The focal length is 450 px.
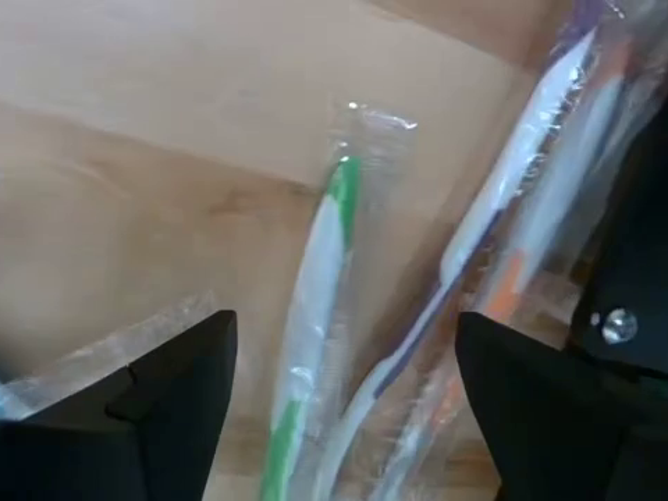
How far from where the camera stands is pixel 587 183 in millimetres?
118

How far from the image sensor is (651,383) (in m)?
0.128

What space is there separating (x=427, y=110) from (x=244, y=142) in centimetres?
4.5

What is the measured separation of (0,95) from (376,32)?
0.263ft

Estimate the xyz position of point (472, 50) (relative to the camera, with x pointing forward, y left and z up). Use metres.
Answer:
(0.111, -0.033, 0.048)

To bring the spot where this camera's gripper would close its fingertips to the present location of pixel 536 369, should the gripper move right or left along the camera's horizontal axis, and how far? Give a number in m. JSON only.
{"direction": "right", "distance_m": 0.030}

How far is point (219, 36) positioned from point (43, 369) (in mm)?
87

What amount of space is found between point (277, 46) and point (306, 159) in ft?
0.083

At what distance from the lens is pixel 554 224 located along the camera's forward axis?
11.9 centimetres

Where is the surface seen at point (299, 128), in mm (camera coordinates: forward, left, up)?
(104, 8, 28)

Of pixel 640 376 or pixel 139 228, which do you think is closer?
pixel 139 228

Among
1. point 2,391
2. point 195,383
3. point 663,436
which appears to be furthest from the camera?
point 2,391

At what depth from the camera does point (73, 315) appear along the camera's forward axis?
102mm

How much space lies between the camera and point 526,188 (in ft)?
0.379

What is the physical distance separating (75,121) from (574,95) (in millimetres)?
114

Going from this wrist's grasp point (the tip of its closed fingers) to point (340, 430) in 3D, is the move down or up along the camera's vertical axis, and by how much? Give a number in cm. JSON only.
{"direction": "down", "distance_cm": 3.0}

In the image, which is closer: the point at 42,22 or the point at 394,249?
the point at 42,22

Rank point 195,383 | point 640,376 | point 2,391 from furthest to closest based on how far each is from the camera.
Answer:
point 640,376, point 2,391, point 195,383

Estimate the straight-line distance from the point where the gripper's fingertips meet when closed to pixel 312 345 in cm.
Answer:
1.1

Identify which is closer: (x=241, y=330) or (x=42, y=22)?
(x=42, y=22)

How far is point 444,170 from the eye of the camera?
4.61 inches

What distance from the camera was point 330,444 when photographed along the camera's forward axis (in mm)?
123

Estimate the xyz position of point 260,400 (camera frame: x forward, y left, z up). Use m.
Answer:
(0.122, 0.020, -0.041)

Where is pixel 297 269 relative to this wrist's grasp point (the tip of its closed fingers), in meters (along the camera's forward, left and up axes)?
(0.004, 0.013, 0.014)

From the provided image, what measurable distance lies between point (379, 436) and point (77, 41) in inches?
4.95

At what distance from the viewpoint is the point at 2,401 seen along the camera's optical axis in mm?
99

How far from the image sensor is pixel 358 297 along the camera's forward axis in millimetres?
120
